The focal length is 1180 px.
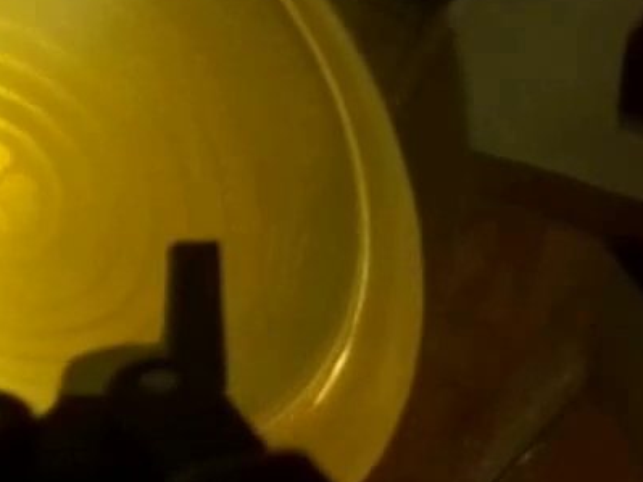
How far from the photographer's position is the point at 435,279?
236mm

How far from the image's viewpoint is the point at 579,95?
20.7 centimetres

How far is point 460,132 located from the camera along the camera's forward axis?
0.22 metres

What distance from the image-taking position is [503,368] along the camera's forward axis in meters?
0.24

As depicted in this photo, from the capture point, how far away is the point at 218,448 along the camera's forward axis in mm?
110

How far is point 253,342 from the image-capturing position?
0.21 metres

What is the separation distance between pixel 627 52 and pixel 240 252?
0.240ft

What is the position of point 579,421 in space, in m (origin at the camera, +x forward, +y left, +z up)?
(0.243, -0.050, -0.035)

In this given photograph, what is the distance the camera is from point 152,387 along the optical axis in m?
0.12

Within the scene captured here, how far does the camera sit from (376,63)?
8.49 inches

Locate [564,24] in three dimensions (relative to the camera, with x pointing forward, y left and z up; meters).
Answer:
(0.202, -0.040, 0.036)

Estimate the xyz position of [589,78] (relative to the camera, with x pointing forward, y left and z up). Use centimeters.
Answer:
(20.5, -4.5, 2.8)

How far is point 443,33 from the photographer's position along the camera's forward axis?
209 millimetres
